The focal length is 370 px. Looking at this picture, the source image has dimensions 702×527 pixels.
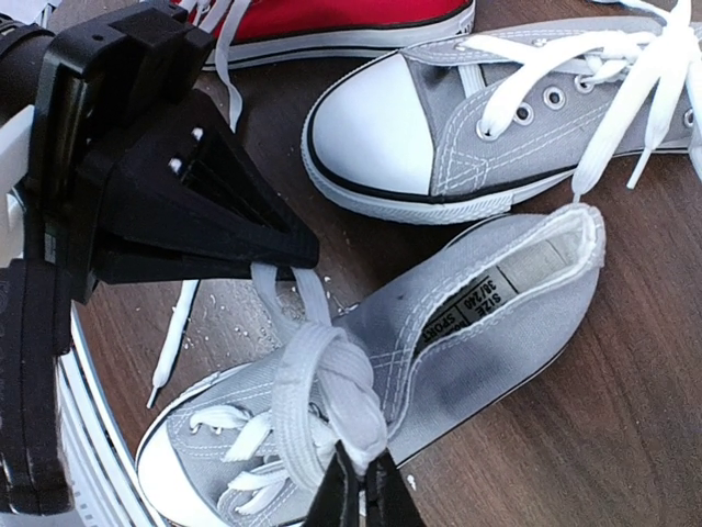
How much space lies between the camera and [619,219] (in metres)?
0.15

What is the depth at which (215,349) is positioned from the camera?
199mm

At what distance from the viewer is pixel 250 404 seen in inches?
5.26

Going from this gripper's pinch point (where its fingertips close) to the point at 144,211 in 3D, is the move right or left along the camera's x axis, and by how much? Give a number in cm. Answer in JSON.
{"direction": "left", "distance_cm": 5.9}

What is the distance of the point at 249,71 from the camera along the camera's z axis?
215 millimetres

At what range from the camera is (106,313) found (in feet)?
0.75

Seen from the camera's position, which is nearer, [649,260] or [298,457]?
[298,457]

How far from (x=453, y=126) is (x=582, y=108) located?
55 millimetres

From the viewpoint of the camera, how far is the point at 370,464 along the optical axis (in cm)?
7.6

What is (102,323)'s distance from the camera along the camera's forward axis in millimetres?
229

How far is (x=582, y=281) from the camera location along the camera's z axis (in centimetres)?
11.3

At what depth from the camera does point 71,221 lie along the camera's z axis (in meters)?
0.09

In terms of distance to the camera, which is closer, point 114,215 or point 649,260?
point 114,215

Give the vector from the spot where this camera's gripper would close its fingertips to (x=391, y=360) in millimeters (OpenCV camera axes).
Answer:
(8, -26, 12)

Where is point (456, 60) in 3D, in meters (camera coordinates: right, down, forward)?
(0.040, -0.079, 0.129)

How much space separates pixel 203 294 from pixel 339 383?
0.479ft

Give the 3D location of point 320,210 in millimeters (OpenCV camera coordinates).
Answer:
(-18, -26, 190)

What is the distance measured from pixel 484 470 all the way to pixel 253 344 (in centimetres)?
13.5

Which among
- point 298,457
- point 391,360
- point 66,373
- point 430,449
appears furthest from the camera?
point 66,373

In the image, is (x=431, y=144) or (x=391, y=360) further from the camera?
(x=431, y=144)

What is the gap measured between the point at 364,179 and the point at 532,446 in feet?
0.47

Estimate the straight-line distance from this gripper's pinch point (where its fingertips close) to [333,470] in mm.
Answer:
19

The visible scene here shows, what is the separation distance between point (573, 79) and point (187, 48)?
14.2 cm

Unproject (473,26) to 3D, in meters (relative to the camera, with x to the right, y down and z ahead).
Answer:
(0.066, -0.133, 0.176)

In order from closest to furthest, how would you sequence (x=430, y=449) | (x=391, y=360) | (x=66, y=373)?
(x=391, y=360), (x=430, y=449), (x=66, y=373)

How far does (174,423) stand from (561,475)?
18.9 cm

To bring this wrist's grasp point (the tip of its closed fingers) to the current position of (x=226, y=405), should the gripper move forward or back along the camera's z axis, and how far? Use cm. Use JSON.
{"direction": "forward", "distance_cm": 4.4}
